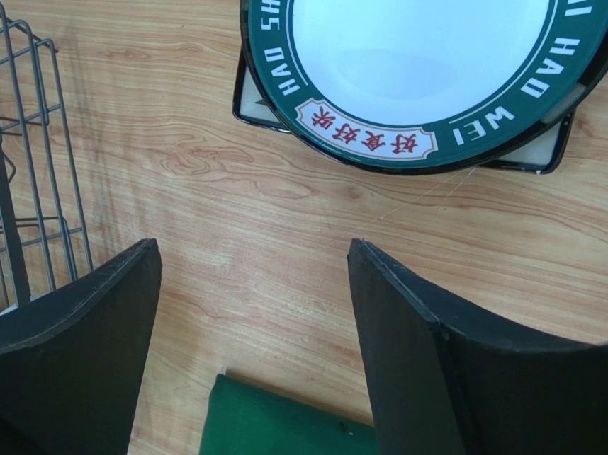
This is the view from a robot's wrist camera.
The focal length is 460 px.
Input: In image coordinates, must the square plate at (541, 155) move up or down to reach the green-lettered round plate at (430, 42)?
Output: Up
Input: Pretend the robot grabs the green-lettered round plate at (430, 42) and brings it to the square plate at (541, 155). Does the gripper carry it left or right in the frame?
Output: Right
